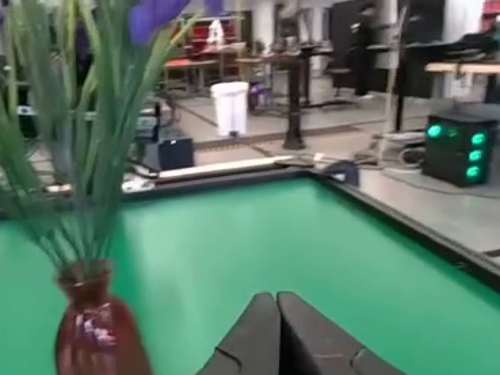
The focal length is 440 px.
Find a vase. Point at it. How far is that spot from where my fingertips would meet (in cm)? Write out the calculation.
Where the fingertips would meet: at (266, 317), depth ≈ 10.9 cm
Vase: at (102, 348), depth ≈ 26.7 cm
Forward = object depth - fingertip depth = 26.7 - 10.9 = 15.8 cm
Right of the fingertips ≈ -8.4 cm
Down from the fingertips ≈ 4.6 cm
Total distance = √(forward² + right² + down²) = √(15.8² + (-8.4)² + 4.6²) = 18.5 cm
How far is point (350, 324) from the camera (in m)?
0.390
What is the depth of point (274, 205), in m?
0.705
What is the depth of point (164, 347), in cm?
37.1
